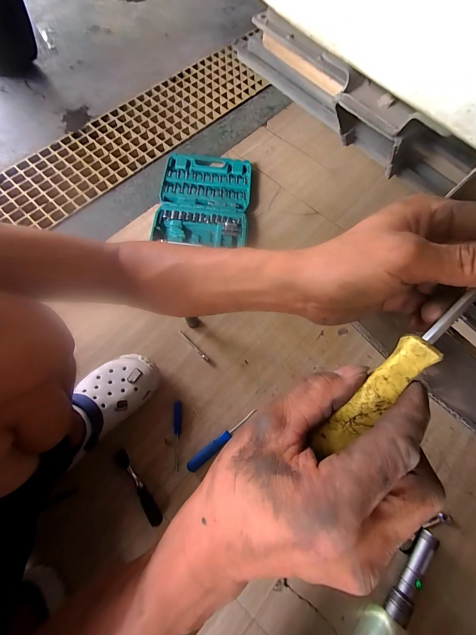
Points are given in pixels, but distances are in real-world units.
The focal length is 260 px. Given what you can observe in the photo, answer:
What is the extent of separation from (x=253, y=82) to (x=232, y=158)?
1.288 ft

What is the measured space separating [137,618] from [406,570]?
0.53 m

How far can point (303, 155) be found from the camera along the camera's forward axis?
32.40 inches

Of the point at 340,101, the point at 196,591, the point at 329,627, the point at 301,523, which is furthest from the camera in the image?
the point at 329,627

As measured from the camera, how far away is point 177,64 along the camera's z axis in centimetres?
92.7

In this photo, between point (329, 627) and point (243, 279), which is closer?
point (243, 279)

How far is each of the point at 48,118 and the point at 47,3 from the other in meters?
0.60

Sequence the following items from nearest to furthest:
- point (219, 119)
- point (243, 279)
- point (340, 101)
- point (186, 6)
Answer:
point (243, 279)
point (340, 101)
point (219, 119)
point (186, 6)

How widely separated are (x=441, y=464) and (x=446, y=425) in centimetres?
7.9

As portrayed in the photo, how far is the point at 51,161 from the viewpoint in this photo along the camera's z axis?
0.76 m

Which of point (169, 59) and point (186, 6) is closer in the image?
point (169, 59)

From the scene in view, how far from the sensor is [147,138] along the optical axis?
0.82 m

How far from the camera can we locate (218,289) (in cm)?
23.8

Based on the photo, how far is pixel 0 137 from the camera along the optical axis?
2.517 feet

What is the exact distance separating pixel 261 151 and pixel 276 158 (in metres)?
0.05

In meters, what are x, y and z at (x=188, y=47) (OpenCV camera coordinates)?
(-0.188, -1.031, 0.989)

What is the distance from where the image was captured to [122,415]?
0.49m

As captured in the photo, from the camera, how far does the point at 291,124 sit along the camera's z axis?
2.795 feet

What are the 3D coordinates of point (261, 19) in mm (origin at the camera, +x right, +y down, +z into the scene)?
(45, -578, 503)

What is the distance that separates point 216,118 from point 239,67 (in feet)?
0.83

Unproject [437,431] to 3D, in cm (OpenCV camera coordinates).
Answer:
(42.8, 24.6, 55.8)

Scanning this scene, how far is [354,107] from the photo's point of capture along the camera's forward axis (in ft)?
1.12

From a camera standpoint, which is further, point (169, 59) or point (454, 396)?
point (169, 59)
